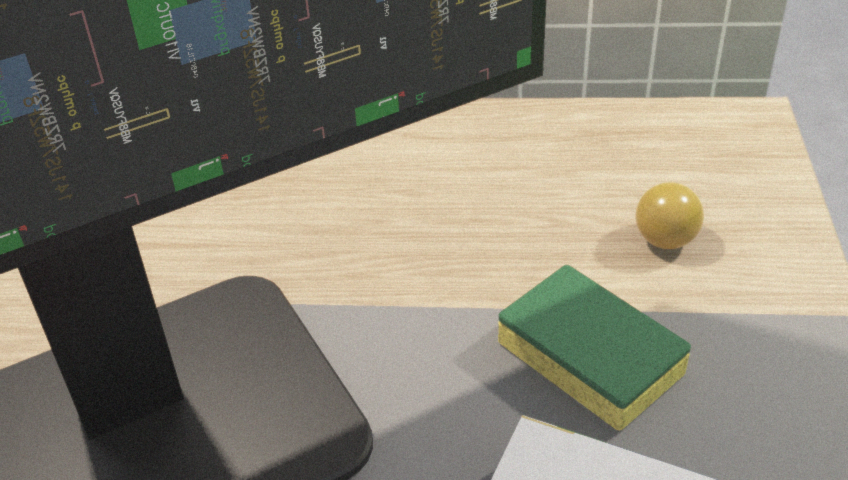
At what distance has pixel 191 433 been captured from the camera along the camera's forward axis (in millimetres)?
577

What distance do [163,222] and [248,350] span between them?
0.492ft

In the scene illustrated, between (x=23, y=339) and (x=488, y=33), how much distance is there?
0.344m

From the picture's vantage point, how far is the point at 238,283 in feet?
2.170

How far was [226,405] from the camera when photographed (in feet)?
1.936

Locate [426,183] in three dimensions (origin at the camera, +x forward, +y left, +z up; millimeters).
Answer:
(744, -2, 40)

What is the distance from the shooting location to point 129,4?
0.428m

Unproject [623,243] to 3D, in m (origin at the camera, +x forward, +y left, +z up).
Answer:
(0.692, -0.131, -0.002)

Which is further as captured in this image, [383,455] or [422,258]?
[422,258]

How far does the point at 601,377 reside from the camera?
0.575 m

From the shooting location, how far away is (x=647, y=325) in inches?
23.69

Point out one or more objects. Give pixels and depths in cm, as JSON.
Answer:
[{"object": "ball", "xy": [669, 215], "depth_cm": 65.7}]

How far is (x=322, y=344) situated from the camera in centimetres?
63.5

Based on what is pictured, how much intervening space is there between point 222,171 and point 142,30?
8.6 centimetres

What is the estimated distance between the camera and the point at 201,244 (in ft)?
2.317

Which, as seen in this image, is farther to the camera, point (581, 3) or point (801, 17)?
point (801, 17)

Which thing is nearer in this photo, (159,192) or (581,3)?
(159,192)

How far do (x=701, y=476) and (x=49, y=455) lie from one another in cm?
34.2
